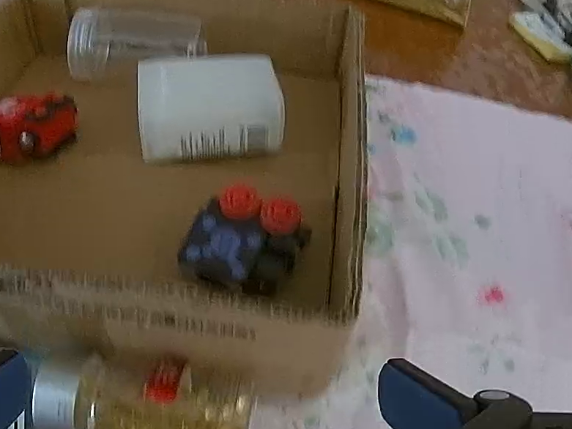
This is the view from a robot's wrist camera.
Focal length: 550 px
Operator: Which of these is tinier in real life, the cardboard box at (62, 247) or the red toy car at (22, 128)?
Robot: red toy car
Operator: Does the white container at (201, 108) measure wider than 2 in? Write 1 for yes and 0 for no.
Robot: 1
Operator: The red toy car is where the white container at (201, 108) has to end up. Which way does it move, left or right?
Robot: left
Operator: In the wrist camera image, does the cardboard box at (62, 247) need to be moved right or left to be at the white container at (201, 108)?
Robot: right
Operator: To get to the cardboard box at (62, 247), does the white container at (201, 108) need to travel up or down in the frame?
Robot: down
Operator: which way does the cardboard box at (62, 247) move in the image to get to the red toy car, up or down?
Robot: up
